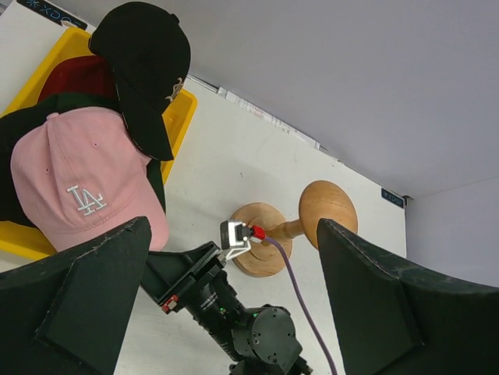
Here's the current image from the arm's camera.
Question: Left/right offset of the black hat at x=141, y=39 with respect to the end effector? Reply in plain English.
Answer: It comes to 13.7 cm left.

Question: Left/right offset of the wooden stand at x=323, y=199 with respect to the end effector? Reply in plain English.
Answer: It comes to 12.5 cm right.

Question: How much more must the gripper move forward for its fingers to be level with the black hat at x=141, y=39? Reply in plain English.
Answer: 34.0 cm or so.

